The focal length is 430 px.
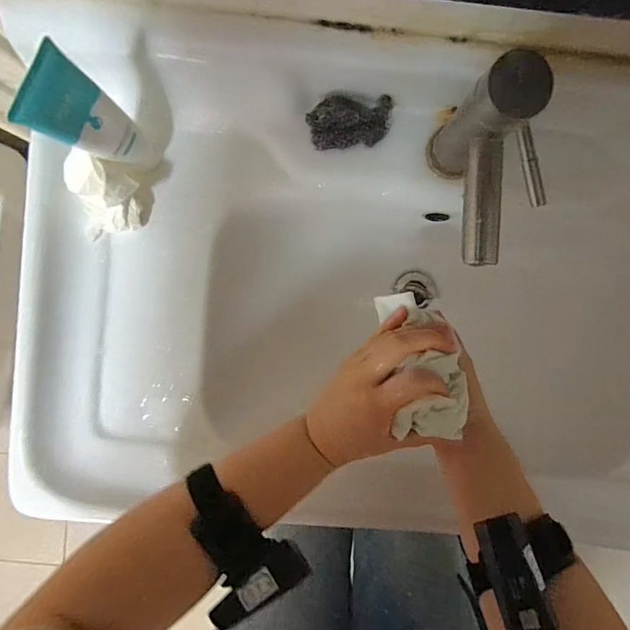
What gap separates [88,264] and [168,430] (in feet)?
0.627

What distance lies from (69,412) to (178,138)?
0.302 metres

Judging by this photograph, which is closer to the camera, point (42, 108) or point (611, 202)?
point (42, 108)

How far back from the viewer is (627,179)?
17.73 inches

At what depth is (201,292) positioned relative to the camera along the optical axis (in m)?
0.477

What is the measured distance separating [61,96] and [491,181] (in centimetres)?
32.7

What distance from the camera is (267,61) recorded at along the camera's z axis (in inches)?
15.23

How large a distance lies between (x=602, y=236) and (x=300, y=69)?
0.393 meters

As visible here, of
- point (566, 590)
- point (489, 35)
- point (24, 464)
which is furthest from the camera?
point (24, 464)

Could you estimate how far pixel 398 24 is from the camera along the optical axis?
351 millimetres

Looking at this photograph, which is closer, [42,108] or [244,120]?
[42,108]

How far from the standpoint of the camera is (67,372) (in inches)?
18.38

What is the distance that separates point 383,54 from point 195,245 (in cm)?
26.5

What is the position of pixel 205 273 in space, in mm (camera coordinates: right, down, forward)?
(-115, -45, 475)

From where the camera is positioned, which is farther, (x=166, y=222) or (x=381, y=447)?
(x=166, y=222)

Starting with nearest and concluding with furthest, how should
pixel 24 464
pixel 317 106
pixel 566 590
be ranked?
1. pixel 566 590
2. pixel 317 106
3. pixel 24 464

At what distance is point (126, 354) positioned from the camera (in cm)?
47.8

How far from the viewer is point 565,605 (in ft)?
0.988

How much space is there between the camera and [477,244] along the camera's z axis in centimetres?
33.4

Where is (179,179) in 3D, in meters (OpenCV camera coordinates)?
(-0.139, -0.142, 0.458)

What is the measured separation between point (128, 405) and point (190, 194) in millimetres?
233

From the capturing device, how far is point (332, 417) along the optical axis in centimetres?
34.0

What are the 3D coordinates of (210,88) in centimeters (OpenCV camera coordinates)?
(-9.6, -21.3, 40.6)
